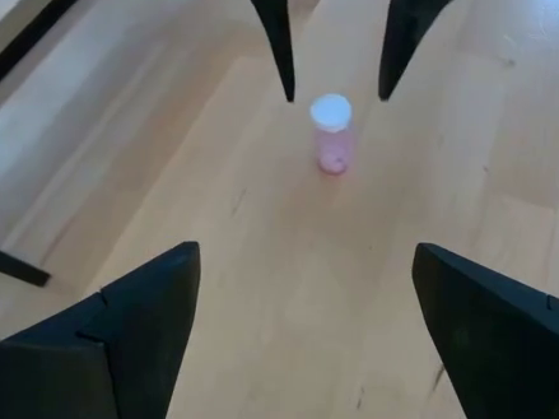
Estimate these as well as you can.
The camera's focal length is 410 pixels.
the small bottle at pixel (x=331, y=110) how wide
1.0 in
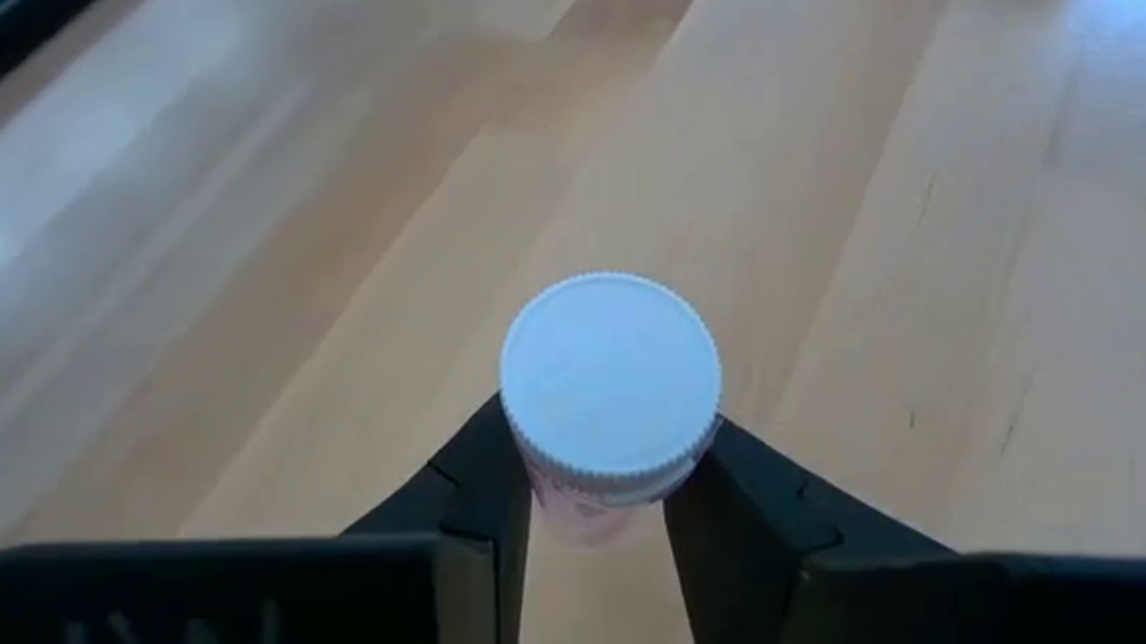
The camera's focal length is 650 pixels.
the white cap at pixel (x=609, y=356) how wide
1.0 in
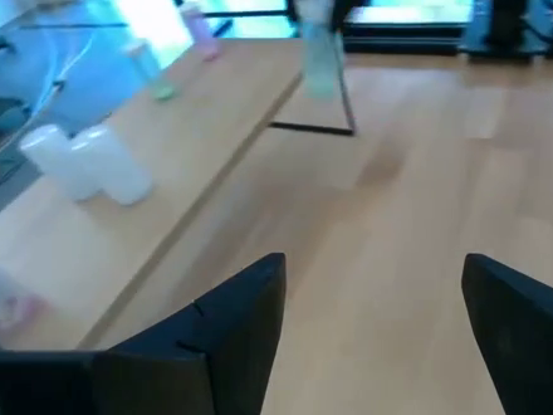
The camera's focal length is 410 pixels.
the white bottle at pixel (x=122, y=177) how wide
1.3 in
